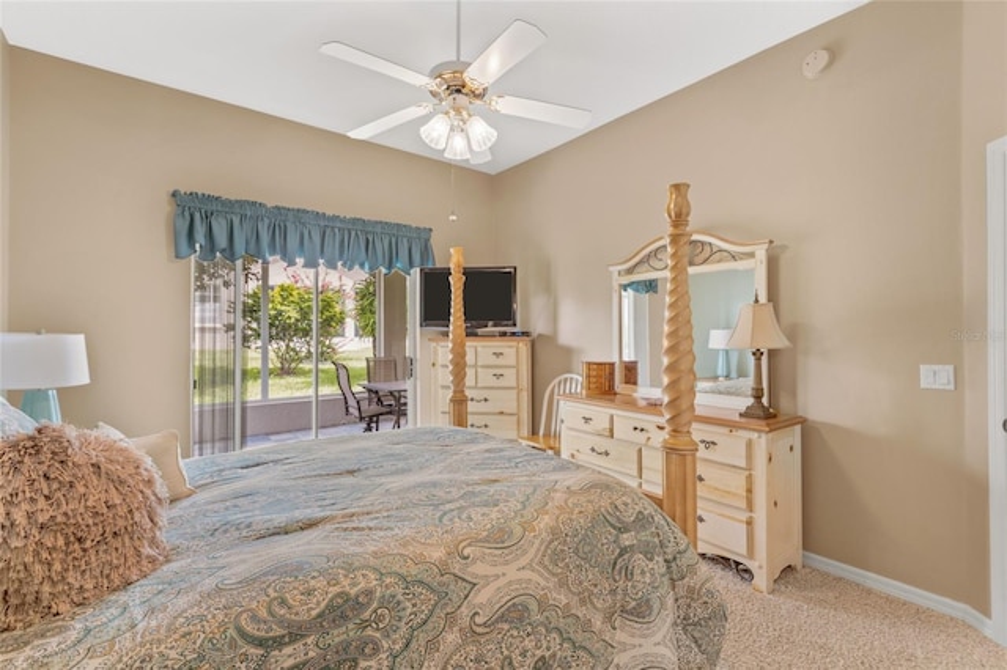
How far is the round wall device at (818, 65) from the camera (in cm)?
254.4
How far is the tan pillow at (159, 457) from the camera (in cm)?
162.2
